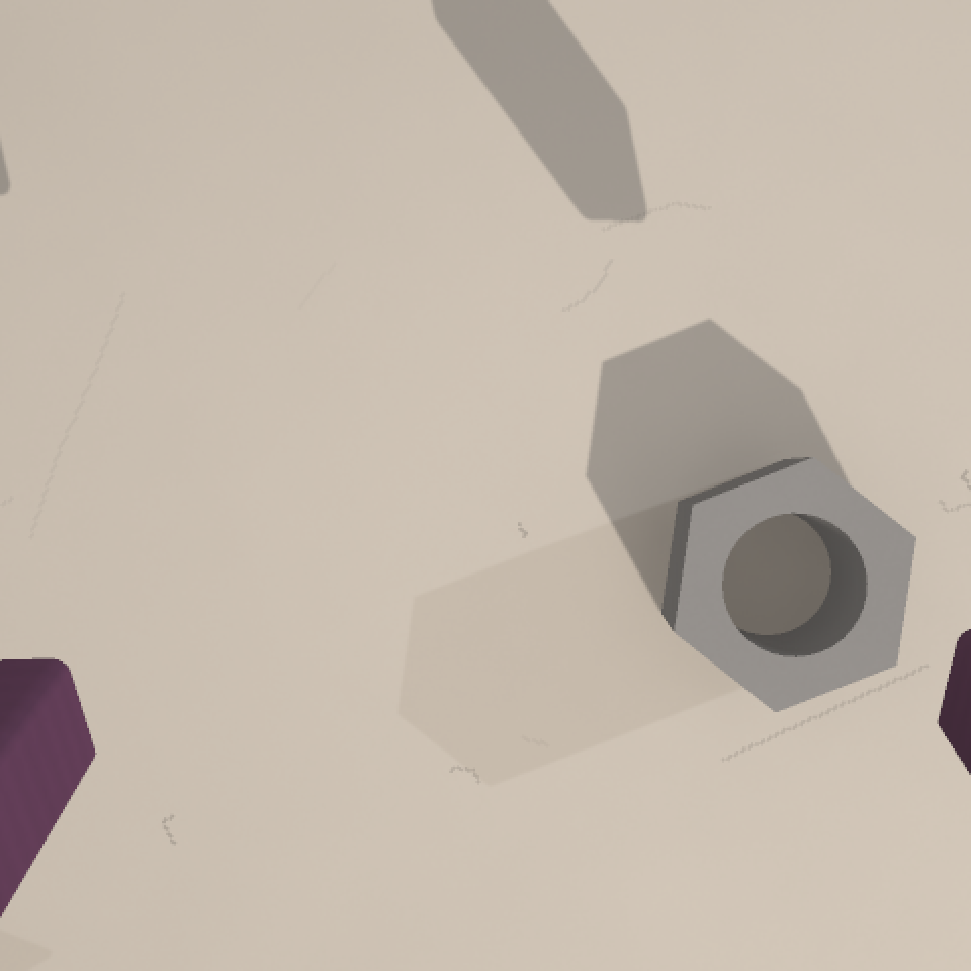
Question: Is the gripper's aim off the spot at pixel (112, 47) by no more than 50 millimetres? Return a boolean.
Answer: false

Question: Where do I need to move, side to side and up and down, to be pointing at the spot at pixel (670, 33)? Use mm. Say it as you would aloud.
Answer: right by twenty-six millimetres, up by sixty millimetres

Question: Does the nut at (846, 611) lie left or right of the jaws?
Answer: right

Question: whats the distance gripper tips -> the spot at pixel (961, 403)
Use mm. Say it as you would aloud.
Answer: ninety-four millimetres

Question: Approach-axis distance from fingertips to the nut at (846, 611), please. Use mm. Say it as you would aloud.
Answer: thirty-seven millimetres

